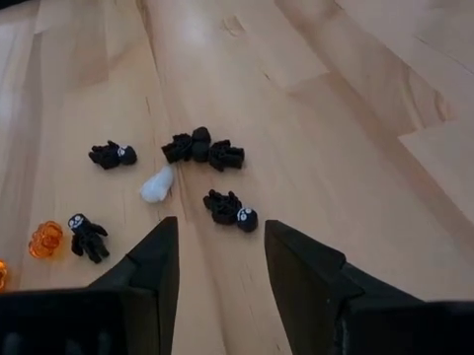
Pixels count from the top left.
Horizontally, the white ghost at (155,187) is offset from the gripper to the left.
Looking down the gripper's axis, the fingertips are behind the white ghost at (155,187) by 0.09 m.
